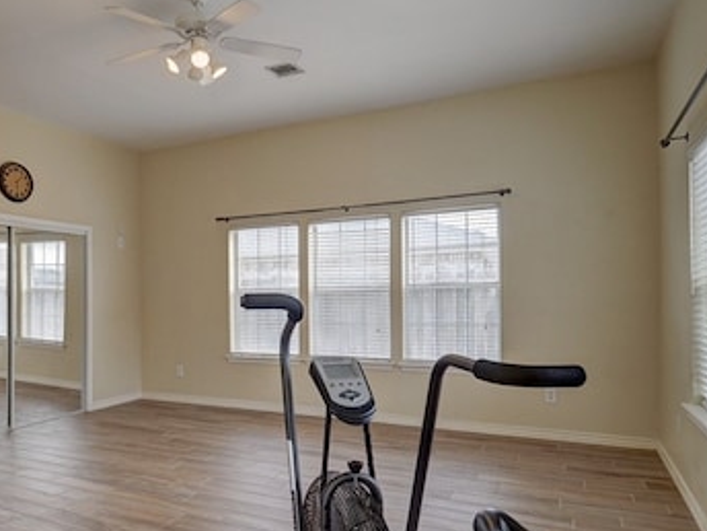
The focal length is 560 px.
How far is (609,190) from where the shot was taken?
489cm

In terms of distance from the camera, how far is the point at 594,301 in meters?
4.87

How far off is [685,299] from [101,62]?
13.8 ft

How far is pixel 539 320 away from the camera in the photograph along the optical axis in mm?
5002

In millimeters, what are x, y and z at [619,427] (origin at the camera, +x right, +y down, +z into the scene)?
(2025, 1299, 4745)

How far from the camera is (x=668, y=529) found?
304cm

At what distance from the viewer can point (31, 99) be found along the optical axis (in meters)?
4.65

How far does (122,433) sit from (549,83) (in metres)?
4.70

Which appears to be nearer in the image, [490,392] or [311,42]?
[311,42]

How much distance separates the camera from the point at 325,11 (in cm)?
360

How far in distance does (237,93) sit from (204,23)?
1.79 m

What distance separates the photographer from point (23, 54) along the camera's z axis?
3.78 m

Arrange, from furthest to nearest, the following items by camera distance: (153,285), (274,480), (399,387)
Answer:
(153,285) > (399,387) > (274,480)

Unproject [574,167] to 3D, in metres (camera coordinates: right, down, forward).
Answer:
(1.71, -0.76, 5.00)

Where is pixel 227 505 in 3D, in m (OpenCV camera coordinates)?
(-0.74, 1.39, 3.04)

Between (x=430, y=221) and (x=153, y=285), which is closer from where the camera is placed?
(x=430, y=221)

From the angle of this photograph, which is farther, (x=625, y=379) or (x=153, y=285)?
(x=153, y=285)

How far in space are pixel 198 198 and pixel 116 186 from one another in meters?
0.96

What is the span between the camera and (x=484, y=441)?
4.76 m

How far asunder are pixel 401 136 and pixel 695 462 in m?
3.45

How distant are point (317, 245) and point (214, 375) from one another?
188 centimetres

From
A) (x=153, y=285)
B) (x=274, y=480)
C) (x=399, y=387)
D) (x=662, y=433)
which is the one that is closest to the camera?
(x=274, y=480)

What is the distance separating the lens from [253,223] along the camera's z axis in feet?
19.7
